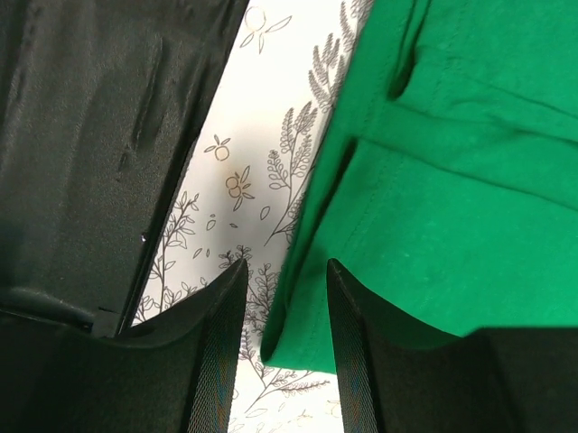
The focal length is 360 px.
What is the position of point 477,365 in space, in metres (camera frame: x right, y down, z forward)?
(0.019, 0.015, 0.035)

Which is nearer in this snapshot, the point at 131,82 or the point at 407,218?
the point at 131,82

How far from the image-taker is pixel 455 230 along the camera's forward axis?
0.534ft

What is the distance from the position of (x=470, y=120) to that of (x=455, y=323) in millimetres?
98

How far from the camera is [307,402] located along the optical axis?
0.599 ft

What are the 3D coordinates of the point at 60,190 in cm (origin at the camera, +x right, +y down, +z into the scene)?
(-9.0, -1.2, 13.9)

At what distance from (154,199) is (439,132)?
0.122 m

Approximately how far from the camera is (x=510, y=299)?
17.9cm

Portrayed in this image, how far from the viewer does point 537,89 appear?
149 mm

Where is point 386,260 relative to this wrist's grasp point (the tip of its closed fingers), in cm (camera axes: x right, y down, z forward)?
(4.5, -0.1, 1.0)

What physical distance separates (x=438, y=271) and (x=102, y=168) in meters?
0.153

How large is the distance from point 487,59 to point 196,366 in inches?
6.10

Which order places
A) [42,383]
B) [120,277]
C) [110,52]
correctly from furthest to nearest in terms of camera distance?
1. [120,277]
2. [110,52]
3. [42,383]

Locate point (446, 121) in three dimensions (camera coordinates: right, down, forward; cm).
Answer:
(6.6, -4.2, 14.8)

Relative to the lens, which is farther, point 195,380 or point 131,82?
point 131,82

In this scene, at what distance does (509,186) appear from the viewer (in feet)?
0.531

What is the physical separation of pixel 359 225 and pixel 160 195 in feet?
0.277

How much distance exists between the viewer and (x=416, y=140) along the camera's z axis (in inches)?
5.86

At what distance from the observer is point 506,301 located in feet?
0.588

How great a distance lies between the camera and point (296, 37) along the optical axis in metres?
0.135

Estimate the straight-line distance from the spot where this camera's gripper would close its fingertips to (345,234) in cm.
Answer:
2.9

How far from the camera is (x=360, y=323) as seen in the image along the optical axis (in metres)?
0.082

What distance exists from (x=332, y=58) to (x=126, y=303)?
0.443 feet

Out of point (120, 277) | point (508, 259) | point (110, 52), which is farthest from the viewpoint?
point (508, 259)

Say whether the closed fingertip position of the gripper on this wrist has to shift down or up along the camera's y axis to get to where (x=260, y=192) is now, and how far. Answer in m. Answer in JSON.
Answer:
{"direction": "up", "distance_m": 0.031}

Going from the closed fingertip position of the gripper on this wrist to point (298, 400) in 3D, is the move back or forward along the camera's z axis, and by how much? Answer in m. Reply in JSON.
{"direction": "forward", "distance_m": 0.032}

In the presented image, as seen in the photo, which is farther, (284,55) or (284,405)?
(284,405)
